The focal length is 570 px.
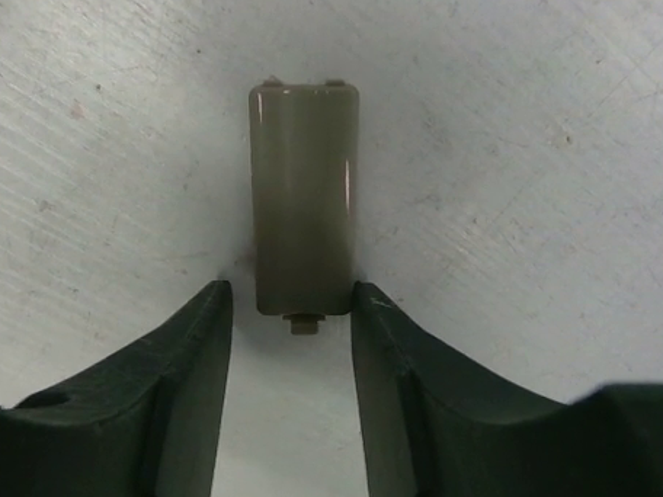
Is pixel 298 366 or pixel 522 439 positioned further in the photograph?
pixel 298 366

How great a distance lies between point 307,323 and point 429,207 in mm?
42

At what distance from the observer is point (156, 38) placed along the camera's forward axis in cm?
11.6

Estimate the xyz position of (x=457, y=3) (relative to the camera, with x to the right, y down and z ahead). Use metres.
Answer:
(0.025, -0.050, 0.115)

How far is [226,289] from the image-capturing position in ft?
0.44

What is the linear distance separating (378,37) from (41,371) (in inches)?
5.16

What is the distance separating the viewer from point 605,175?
13.6 centimetres

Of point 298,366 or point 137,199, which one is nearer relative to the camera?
point 137,199

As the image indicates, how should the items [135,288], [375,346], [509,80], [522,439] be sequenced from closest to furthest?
1. [522,439]
2. [375,346]
3. [509,80]
4. [135,288]

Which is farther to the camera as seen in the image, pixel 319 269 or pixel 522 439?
pixel 319 269

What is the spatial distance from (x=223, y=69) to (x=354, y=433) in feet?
0.38

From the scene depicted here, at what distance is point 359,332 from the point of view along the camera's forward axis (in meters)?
0.13

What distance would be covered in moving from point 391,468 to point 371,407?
24 mm

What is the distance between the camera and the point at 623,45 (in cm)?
12.0

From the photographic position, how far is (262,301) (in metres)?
0.14

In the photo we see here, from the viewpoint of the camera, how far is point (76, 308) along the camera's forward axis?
151 mm

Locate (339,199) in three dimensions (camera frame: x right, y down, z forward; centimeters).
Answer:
(0.2, -1.1, 13.0)

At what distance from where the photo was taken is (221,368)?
12.9 centimetres

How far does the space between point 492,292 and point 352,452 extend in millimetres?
71

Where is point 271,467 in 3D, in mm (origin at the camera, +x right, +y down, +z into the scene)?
(-20, 70, 186)

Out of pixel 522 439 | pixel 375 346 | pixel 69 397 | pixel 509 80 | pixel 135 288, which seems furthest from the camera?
pixel 135 288

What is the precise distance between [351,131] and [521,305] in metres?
0.07

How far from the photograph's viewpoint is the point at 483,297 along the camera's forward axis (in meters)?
0.15
